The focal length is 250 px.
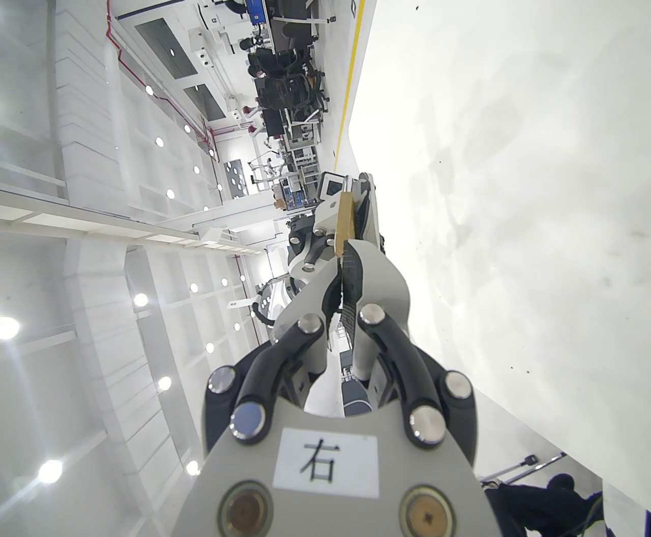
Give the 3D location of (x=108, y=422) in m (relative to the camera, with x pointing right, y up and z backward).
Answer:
(-2.971, -2.294, -3.143)

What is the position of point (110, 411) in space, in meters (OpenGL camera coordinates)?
(-2.900, -2.104, -3.112)

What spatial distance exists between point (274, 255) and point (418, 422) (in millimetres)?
7328

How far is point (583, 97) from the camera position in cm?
14.4

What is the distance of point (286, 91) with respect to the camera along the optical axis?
14.160 ft

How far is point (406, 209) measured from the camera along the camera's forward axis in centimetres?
46.2

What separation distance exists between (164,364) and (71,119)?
4.189 meters

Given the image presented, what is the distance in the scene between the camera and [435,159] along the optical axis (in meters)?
0.329

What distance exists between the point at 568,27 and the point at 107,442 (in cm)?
519.9

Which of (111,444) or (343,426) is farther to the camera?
(111,444)

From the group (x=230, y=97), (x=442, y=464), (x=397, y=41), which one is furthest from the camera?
(x=230, y=97)

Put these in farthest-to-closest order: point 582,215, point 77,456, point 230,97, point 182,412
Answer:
1. point 230,97
2. point 182,412
3. point 77,456
4. point 582,215

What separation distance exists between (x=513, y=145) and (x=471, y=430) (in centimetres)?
23.6

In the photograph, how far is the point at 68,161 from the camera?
322.7 centimetres

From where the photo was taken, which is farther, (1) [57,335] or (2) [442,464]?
(1) [57,335]

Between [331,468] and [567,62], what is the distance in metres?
0.259

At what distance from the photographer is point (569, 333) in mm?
203

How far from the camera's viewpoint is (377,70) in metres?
0.423

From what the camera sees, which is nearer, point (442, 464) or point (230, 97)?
point (442, 464)

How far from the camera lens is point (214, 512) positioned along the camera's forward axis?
0.053 meters

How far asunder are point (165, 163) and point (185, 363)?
14.701ft

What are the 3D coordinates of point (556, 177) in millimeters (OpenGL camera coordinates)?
(178, 60, -179)

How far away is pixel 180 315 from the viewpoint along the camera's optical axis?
513.0 cm
